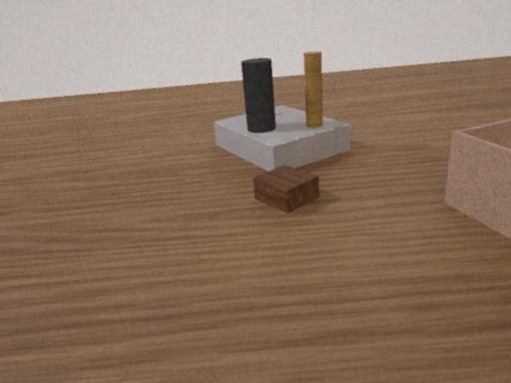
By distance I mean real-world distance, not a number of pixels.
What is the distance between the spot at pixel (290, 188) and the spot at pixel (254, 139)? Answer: 3.2 inches.
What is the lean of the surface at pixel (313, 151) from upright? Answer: 0°.
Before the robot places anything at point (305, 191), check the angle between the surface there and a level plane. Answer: 90°.
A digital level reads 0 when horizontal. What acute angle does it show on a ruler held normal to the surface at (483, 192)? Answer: 0°.
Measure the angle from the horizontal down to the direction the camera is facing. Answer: 25°.
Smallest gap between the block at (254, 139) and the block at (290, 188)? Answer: 0.8 inches.
